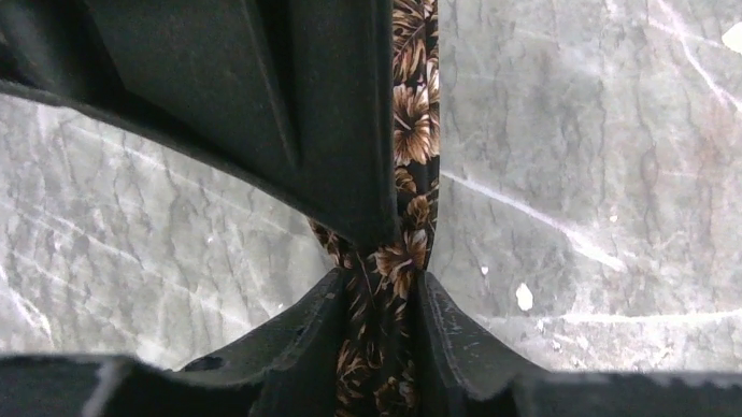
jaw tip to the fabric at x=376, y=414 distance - 1.6 inches
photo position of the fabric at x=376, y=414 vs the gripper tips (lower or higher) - lower
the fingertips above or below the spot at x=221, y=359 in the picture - above
